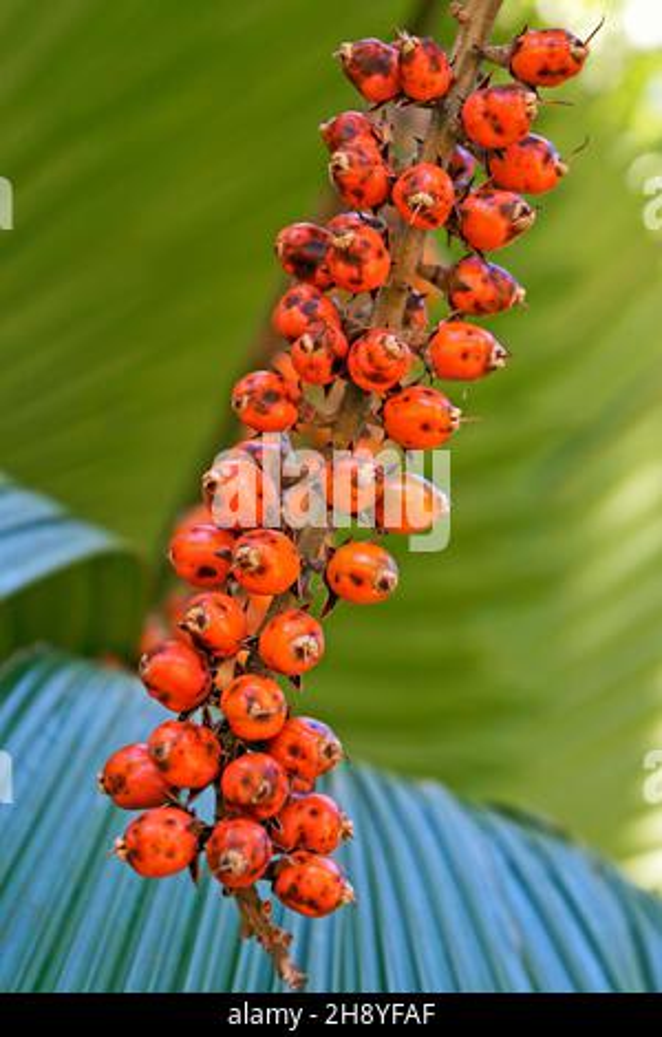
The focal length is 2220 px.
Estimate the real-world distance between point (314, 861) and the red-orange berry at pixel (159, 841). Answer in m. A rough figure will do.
roughly 0.03 metres

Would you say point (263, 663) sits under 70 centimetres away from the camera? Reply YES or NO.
YES

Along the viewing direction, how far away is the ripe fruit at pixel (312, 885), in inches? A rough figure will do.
roughly 16 inches

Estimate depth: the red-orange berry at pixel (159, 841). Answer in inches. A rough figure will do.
roughly 16 inches

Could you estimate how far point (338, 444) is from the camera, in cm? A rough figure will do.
roughly 41 centimetres

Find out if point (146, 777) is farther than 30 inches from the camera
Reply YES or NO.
NO

